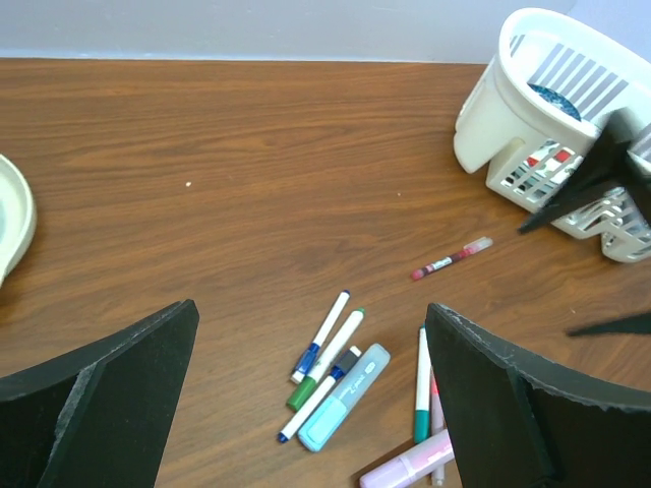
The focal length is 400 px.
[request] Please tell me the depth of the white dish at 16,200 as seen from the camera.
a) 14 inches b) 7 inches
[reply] a
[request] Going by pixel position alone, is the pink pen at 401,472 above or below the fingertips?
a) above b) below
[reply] b
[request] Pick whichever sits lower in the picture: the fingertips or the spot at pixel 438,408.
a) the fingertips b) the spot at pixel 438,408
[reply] b
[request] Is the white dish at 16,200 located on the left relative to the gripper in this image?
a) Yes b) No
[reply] a
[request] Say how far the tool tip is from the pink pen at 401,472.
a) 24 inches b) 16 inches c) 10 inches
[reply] c
